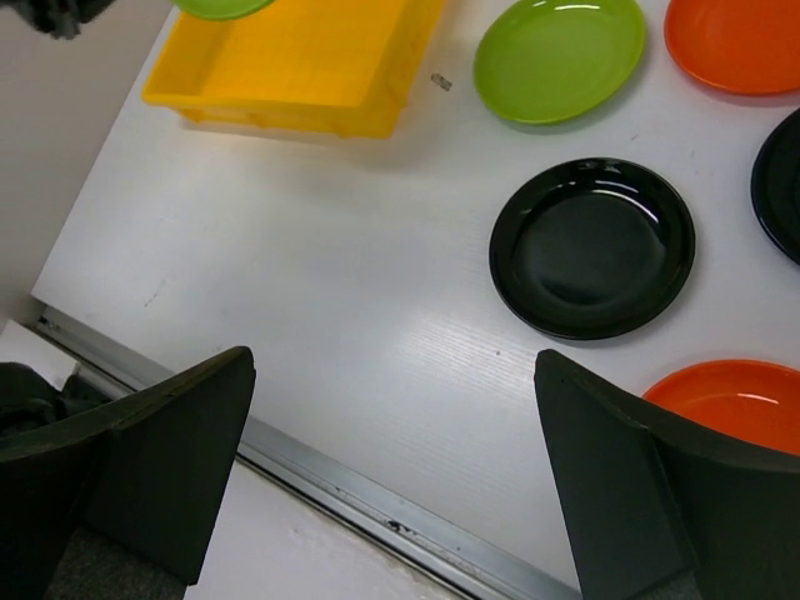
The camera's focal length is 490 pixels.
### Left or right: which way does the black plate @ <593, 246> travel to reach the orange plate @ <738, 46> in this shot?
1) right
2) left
1

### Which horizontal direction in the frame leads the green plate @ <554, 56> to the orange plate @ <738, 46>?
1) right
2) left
1

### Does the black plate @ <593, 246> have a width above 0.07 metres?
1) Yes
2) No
1

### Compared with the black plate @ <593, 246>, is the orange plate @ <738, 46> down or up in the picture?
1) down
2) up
2

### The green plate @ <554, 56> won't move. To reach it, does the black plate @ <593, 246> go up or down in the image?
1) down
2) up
2

